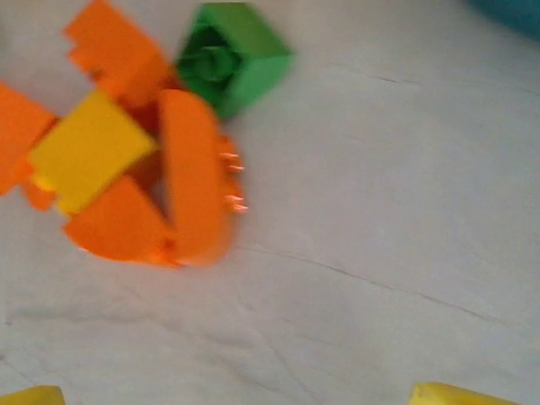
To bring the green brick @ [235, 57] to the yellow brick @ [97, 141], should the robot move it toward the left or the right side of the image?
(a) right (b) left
b
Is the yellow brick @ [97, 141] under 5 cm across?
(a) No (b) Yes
b
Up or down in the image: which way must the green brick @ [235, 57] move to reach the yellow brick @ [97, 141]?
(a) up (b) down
b
